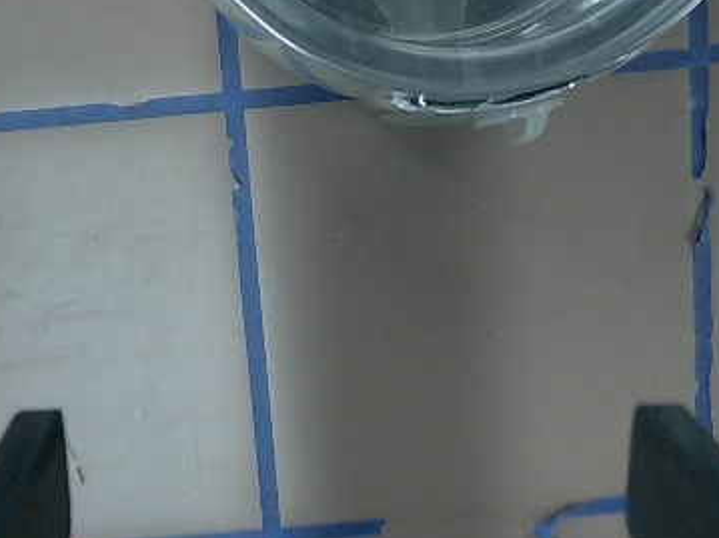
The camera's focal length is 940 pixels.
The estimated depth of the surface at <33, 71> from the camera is 469 millimetres.
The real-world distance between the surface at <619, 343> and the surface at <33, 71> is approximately 345 millimetres.
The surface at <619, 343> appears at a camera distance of 525 millimetres.
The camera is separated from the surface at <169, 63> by 474 millimetres.
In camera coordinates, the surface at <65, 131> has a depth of 477 millimetres.
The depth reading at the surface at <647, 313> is 522 millimetres.
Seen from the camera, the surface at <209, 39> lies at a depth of 474 millimetres.
